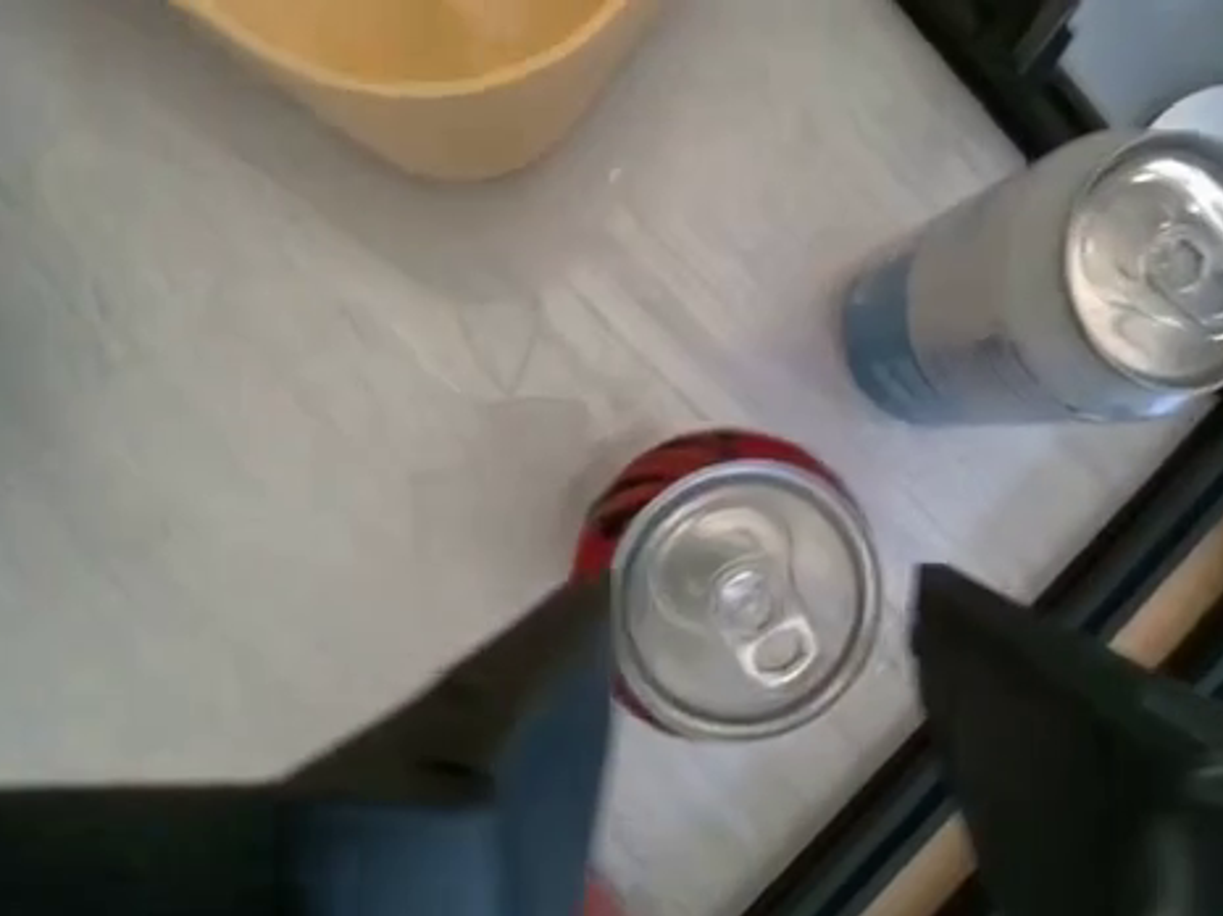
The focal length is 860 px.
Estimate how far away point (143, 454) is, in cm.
25.8
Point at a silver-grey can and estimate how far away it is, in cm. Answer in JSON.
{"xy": [1116, 277], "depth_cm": 17.7}
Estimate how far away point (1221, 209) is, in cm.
18.1
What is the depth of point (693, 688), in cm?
14.4
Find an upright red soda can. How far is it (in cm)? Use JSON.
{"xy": [743, 590], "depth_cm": 14.5}
